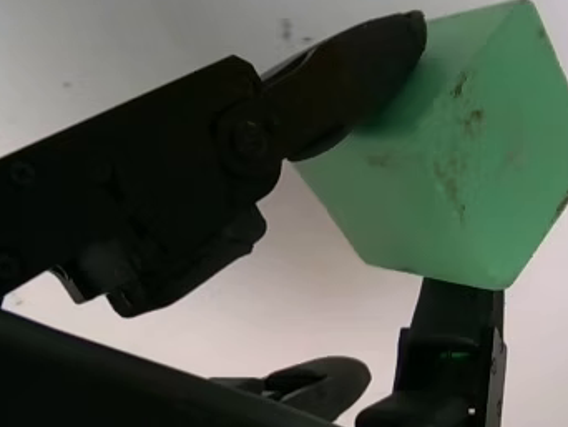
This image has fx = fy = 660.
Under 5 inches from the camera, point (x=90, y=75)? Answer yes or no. no
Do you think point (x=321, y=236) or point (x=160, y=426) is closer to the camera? point (x=160, y=426)
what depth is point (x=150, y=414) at about 2.4 inches
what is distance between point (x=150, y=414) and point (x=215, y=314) about 10.7 inches
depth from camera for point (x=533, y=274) about 13.5 inches
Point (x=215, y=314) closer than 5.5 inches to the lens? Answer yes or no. no
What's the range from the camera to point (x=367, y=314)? about 13.6 inches
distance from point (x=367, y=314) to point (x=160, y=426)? about 11.5 inches
